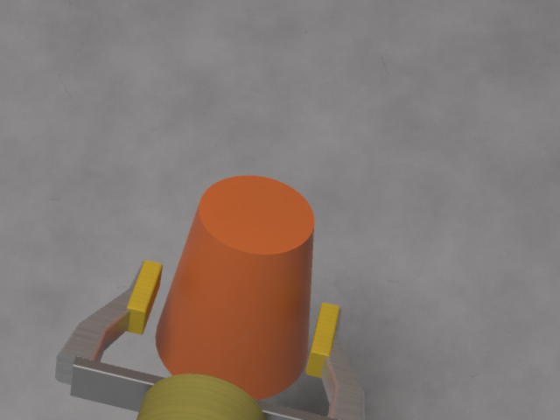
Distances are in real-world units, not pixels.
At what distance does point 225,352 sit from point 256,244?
6.2 centimetres

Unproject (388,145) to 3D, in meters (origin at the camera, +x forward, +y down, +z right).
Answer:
(1.026, -0.046, 0.077)

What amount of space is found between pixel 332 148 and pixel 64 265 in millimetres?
207

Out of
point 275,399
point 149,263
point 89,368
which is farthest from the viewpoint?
point 275,399

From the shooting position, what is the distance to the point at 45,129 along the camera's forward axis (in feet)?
3.42

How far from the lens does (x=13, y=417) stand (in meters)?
0.95

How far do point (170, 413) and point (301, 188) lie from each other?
0.42 m

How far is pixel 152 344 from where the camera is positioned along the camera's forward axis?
0.97 metres

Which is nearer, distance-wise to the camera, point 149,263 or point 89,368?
point 89,368

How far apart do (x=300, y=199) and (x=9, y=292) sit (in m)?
0.36

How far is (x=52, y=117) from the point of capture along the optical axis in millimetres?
1047

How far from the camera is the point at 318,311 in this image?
97.3 centimetres

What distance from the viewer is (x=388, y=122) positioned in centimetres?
103.4

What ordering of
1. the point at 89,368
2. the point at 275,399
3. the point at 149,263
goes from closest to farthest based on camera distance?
the point at 89,368 → the point at 149,263 → the point at 275,399

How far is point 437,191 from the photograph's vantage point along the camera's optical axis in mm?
1009

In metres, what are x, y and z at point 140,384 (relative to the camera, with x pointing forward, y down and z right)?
(0.644, 0.078, -0.063)

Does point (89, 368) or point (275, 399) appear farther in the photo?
point (275, 399)

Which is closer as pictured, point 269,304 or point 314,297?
point 269,304

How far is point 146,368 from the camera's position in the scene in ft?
3.15

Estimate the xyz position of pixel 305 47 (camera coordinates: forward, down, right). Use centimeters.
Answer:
(106.4, -12.0, 1.9)

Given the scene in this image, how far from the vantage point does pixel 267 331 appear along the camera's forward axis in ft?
2.27

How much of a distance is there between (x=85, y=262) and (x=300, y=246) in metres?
0.35

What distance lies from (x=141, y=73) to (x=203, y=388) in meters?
0.48
